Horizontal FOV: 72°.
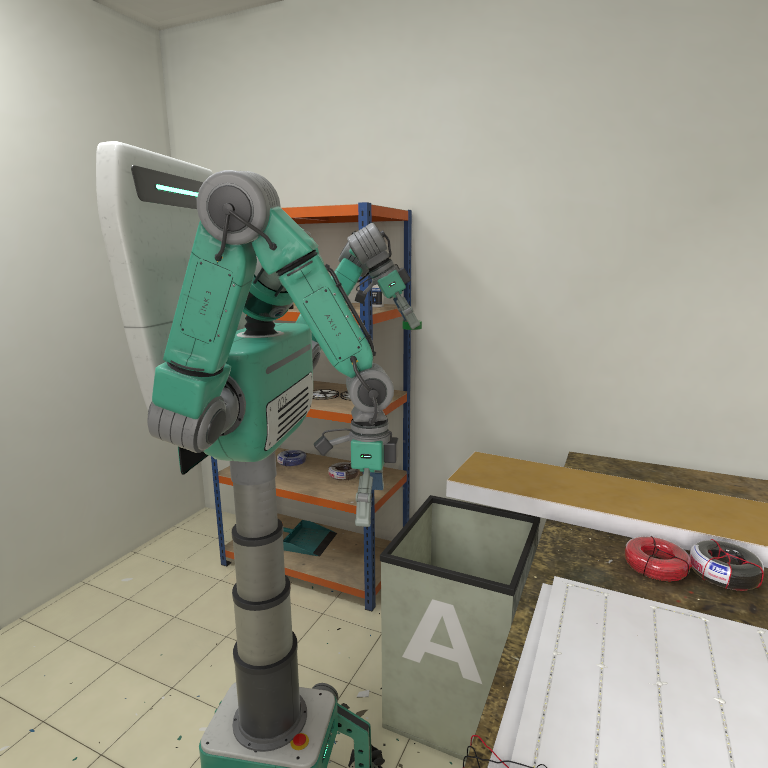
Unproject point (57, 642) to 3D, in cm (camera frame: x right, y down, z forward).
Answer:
(-140.1, 110.9, 224.6)

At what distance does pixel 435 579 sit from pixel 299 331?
0.889 meters

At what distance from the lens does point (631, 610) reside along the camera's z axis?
3.968 feet

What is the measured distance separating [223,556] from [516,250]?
211.8cm

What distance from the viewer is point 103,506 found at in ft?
8.981

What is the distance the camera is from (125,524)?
9.429ft

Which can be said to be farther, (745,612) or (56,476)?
(56,476)

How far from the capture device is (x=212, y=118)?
2.737 meters

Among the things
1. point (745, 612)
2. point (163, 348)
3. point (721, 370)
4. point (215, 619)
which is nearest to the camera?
point (163, 348)

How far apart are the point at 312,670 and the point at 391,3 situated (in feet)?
9.139

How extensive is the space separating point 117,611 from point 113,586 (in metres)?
0.220

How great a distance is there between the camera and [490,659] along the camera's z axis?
158.1 centimetres

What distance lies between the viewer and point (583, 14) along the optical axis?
1.950 metres

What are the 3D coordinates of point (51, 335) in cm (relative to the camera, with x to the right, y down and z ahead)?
(-152.5, -22.2, 240.1)

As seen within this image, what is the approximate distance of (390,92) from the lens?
2316mm

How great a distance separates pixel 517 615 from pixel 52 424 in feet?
7.406

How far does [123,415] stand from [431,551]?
5.888ft

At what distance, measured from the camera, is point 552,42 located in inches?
79.23

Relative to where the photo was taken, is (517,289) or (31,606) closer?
(517,289)

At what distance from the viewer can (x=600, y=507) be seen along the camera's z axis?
1.593 m

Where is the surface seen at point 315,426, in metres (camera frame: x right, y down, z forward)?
(-0.380, 0.236, 2.905)

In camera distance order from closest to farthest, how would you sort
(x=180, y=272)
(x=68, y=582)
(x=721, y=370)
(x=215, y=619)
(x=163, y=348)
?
(x=163, y=348)
(x=180, y=272)
(x=721, y=370)
(x=215, y=619)
(x=68, y=582)

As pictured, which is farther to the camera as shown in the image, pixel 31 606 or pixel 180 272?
pixel 31 606
